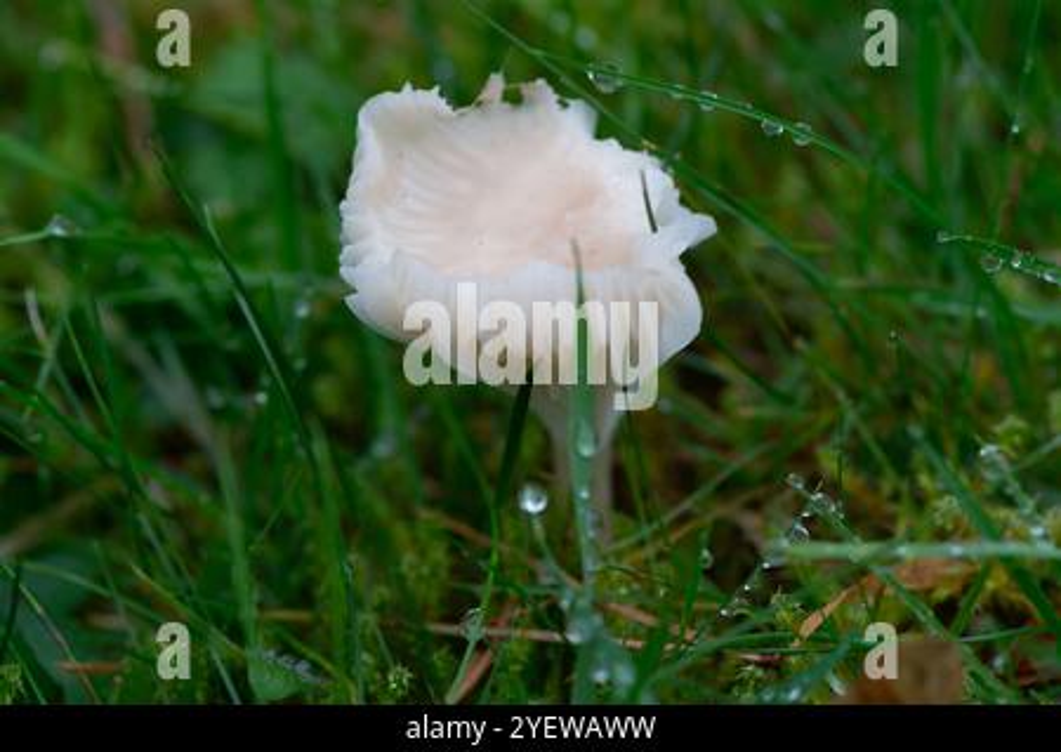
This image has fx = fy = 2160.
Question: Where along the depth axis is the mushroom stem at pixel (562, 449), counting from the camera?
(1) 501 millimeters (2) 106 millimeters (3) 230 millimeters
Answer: 3

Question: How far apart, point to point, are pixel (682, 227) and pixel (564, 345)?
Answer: 18 millimeters.

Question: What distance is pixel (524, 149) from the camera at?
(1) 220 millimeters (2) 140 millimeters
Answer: 1

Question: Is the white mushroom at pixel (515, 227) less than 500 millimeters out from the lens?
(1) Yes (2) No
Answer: 1

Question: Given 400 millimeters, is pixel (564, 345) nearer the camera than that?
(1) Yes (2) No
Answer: 1

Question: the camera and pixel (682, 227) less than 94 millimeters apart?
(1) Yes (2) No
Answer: 2

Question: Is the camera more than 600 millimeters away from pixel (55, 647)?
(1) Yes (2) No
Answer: 2

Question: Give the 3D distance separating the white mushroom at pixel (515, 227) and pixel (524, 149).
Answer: 11 millimeters.

